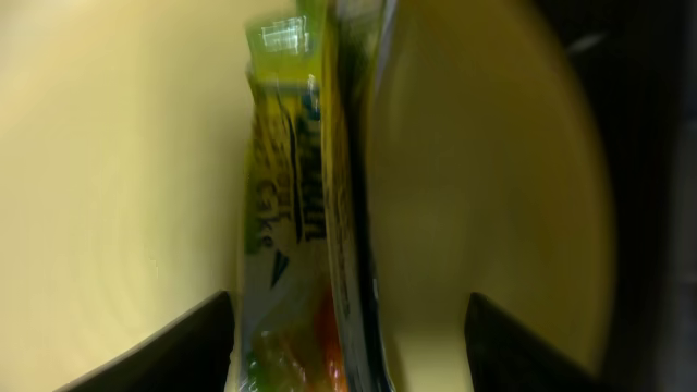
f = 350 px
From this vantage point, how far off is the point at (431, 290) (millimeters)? 100 millimeters
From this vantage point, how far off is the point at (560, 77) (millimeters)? 104 millimeters
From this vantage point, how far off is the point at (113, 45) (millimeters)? 100 millimeters
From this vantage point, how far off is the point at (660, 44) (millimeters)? 99 millimeters
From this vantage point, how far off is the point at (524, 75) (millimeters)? 104 millimeters
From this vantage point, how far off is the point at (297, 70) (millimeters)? 88 millimeters
